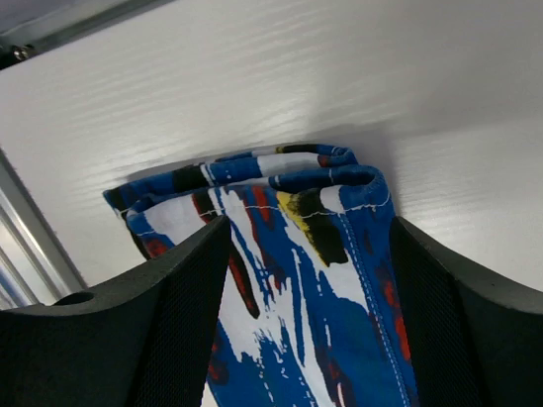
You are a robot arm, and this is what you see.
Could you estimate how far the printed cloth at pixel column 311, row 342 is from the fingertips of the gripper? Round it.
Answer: Around 11 centimeters, I'd say.
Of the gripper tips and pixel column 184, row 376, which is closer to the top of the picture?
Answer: The gripper tips are nearer the top of the picture than pixel column 184, row 376.
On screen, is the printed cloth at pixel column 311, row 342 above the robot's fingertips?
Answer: No.
